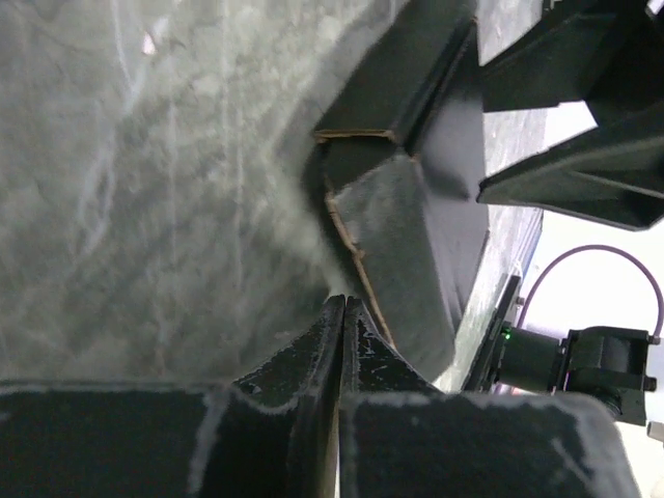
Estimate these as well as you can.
Question: Guess how far the spot at pixel 395,385 is from the lens.
Answer: 78 millimeters

Question: How far does the spot at pixel 413,155 lie from the point of view of this shot?
Answer: 122 millimeters

Question: I'm checking: the spot at pixel 421,155 further than 240 millimeters from the camera? (Y/N)
Answer: N

Question: 40 millimeters: is the spot at pixel 133,23 farther than that from the camera? (Y/N)
Answer: Y

